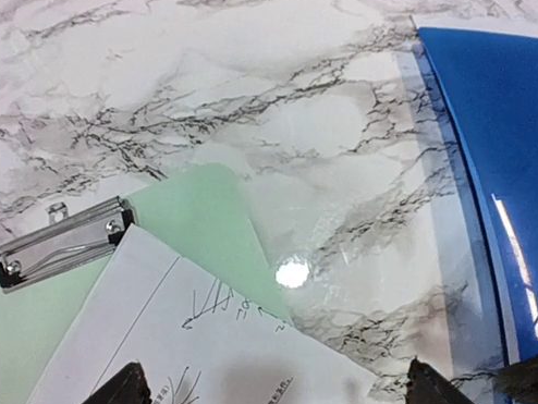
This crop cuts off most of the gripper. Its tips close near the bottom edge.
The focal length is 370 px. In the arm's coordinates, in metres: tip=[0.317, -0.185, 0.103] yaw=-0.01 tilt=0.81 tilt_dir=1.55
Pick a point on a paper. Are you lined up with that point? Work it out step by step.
Paper: pixel (247, 389)
Spot straight below the gripper: (275, 365)
Error right in the image ~ -0.014 m
Error up in the image ~ -0.013 m
Image right, in the arm's axes = (cos(yaw), sin(yaw)) = (cos(-0.01), sin(-0.01)) = (1.000, -0.010)
Image up, in the arm's axes = (-sin(yaw), cos(yaw)) = (0.010, 1.000)
Move = error right * image right + error up * image up = -0.014 * (1.000, -0.010) + (-0.013) * (0.010, 1.000) = (-0.014, -0.013) m
Goal = tip + move = (0.317, -0.185) + (-0.014, -0.013) = (0.303, -0.198) m
Length of the move = sqrt((-0.014)**2 + (-0.013)**2) = 0.019 m
Lined up (within 0.02 m)? 0.019 < 0.02, so yes
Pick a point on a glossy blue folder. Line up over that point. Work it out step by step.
Glossy blue folder: pixel (537, 106)
Spot straight below the gripper: (275, 365)
Error right in the image ~ 0.198 m
Error up in the image ~ 0.162 m
Image right, in the arm's axes = (cos(yaw), sin(yaw)) = (cos(-0.01), sin(-0.01)) = (1.000, -0.010)
Image up, in the arm's axes = (-sin(yaw), cos(yaw)) = (0.010, 1.000)
Move = error right * image right + error up * image up = 0.198 * (1.000, -0.010) + 0.162 * (0.010, 1.000) = (0.200, 0.160) m
Goal = tip + move = (0.317, -0.185) + (0.200, 0.160) = (0.517, -0.025) m
Length of the move = sqrt(0.200**2 + 0.160**2) = 0.256 m
Lined up to begin with (within 0.02 m)? 0.256 >= 0.02, so no
